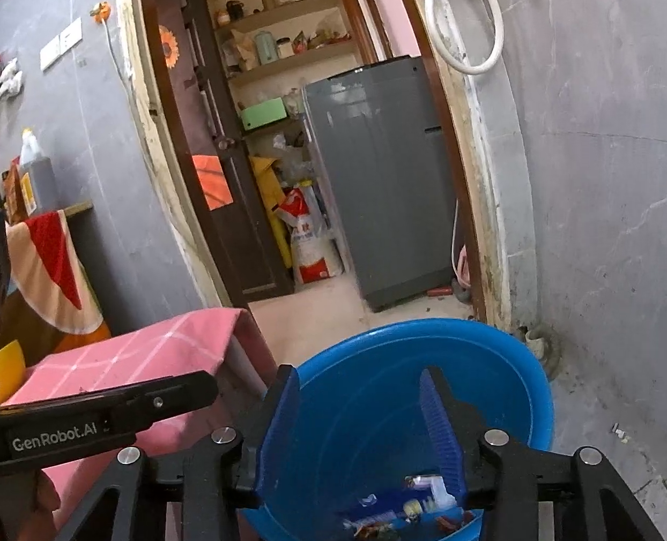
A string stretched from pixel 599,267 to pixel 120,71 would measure 1137 millimetres.
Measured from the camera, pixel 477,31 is 549 millimetres away.
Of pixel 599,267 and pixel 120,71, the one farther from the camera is pixel 120,71.
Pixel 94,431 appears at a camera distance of 77 millimetres.
